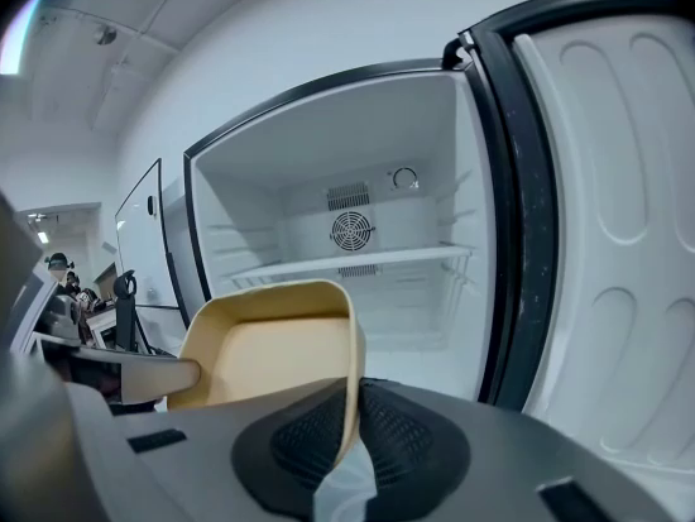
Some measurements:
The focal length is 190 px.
<question>Measure the width of the small round fan grille from the image. Tell me briefly.</question>
<answer>Around 8.4 cm, I'd say.</answer>
<question>Guess how far the small round fan grille is from the lens. Answer in a sentence.</question>
<answer>The depth is 38.7 cm.</answer>
